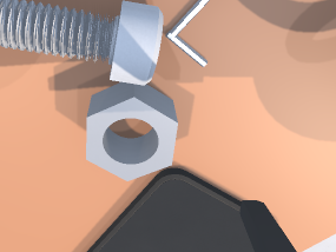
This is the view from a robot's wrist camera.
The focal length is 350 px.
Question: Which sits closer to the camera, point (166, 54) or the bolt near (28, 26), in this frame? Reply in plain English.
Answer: It's the bolt near (28, 26).

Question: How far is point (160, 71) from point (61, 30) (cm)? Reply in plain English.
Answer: Just about 5.2 cm.

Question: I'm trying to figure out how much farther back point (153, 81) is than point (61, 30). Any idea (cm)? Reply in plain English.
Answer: Point (153, 81) is 4.0 cm farther back.

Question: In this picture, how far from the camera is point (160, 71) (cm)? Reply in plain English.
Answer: 15.7 cm.

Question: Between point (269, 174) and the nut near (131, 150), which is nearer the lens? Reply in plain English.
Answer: The nearer one is the nut near (131, 150).

